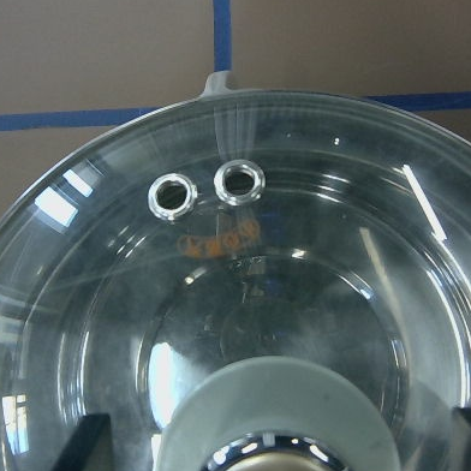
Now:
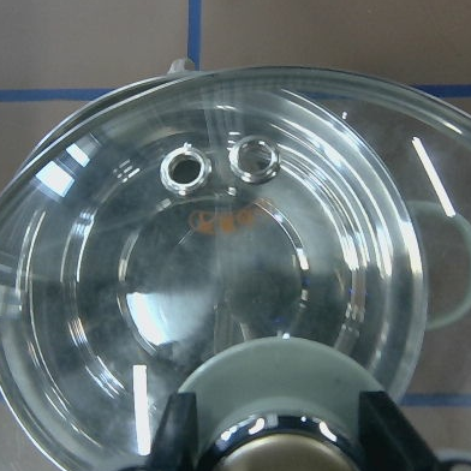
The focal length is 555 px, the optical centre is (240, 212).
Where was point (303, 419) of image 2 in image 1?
moved
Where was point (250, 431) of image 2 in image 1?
moved
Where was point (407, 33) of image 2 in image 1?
out of view
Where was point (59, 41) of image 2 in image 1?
[42, 49]
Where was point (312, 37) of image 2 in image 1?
[381, 31]
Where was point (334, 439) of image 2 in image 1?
moved
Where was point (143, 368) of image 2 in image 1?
out of view
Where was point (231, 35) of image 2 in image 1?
[271, 32]
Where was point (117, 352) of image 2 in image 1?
out of view
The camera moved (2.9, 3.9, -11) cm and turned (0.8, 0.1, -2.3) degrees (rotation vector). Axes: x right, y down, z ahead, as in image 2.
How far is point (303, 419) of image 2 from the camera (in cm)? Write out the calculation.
Same point in image 1: it moved, so can't triangulate
Estimated depth ≈ 15.1 cm
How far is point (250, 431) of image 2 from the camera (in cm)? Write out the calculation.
Same point in image 1: it moved, so can't triangulate
Estimated depth ≈ 14.8 cm
